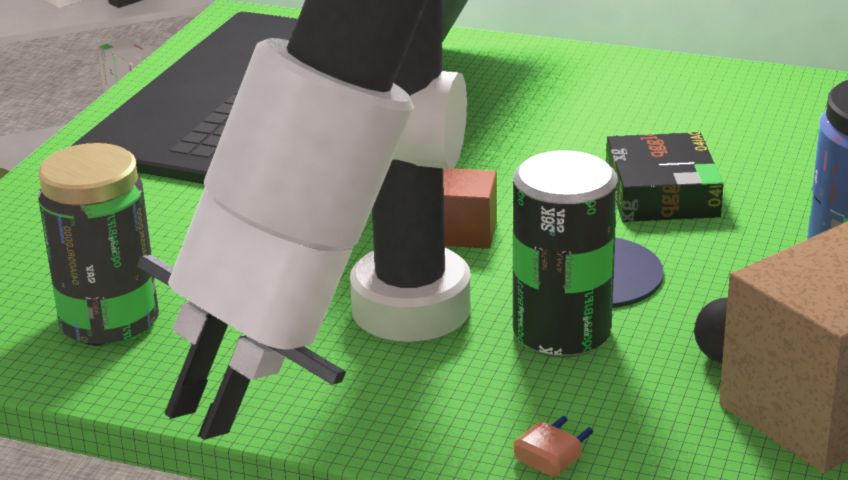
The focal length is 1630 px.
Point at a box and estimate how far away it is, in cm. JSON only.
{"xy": [664, 177], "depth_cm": 121.6}
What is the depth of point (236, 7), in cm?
160.7
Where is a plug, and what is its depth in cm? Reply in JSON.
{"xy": [549, 447], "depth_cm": 95.8}
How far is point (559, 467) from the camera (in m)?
0.95
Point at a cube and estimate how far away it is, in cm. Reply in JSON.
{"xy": [470, 207], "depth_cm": 117.6}
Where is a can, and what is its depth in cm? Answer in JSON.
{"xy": [563, 252], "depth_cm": 102.3}
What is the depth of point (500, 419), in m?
1.01
